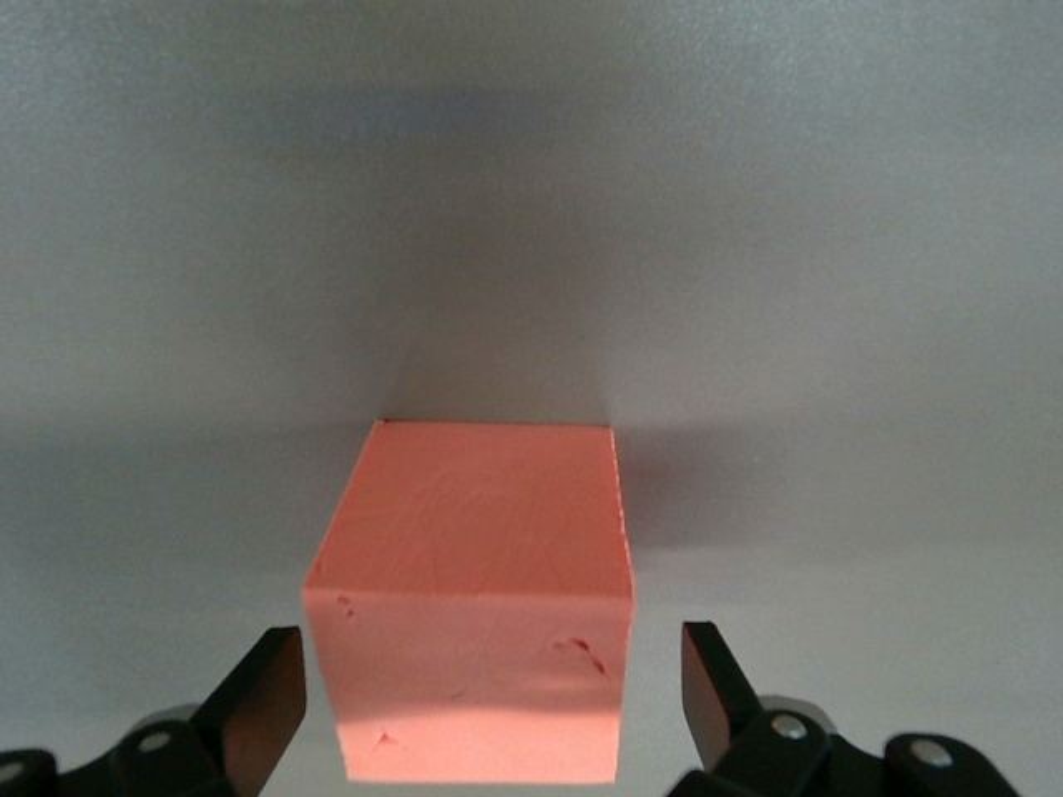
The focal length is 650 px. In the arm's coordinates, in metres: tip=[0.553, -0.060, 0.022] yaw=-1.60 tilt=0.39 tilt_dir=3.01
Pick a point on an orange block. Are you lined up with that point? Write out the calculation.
Orange block: pixel (470, 598)
Spot straight below the gripper: (493, 634)
Error right in the picture ≈ 0.000 m
Error up in the picture ≈ 0.040 m
Picture right, in the arm's axes = (cos(yaw), sin(yaw)) = (cos(-1.60), sin(-1.60)) = (-0.029, -1.000)
Picture up, in the arm's axes = (-sin(yaw), cos(yaw)) = (1.000, -0.029)
Move = error right · picture right + error up · picture up = 0.000 · (-0.029, -1.000) + 0.040 · (1.000, -0.029) = (0.040, -0.001) m
Goal = tip + move = (0.553, -0.060) + (0.040, -0.001) = (0.593, -0.061) m
Length of the move = √(0.040² + (-0.001)²) = 0.040 m
Lined up (within 0.02 m)? 0.040 ≥ 0.02, so no
